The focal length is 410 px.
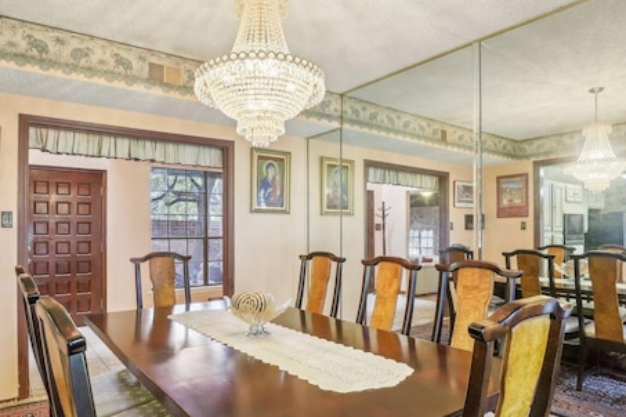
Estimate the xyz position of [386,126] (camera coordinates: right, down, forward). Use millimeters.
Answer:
(667, -764, 3950)

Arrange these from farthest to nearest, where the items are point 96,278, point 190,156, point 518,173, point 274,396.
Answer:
point 96,278 → point 190,156 → point 518,173 → point 274,396

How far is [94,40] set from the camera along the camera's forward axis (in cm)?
269

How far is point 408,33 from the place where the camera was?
285 cm

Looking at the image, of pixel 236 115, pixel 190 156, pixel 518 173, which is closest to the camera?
pixel 236 115

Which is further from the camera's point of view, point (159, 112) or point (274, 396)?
point (159, 112)

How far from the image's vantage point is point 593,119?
2.56 m

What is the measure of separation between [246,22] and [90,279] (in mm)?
4325

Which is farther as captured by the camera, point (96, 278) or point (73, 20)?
point (96, 278)

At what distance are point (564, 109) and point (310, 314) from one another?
6.72 feet

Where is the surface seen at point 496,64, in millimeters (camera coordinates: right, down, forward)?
(1263, -1000, 3030)

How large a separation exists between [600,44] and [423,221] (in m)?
1.65

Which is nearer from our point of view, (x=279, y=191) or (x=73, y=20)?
(x=73, y=20)

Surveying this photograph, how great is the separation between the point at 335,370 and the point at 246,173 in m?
2.73

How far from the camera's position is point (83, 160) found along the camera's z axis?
4882 mm

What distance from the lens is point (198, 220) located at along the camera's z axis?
242 inches

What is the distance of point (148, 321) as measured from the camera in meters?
2.13

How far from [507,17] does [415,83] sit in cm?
94

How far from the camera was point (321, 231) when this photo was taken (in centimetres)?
434

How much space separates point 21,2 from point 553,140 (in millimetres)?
3331

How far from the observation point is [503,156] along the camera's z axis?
306 cm

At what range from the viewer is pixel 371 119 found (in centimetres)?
399

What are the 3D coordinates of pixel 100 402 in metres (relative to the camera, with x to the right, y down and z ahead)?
(-0.94, 0.85, 1.68)
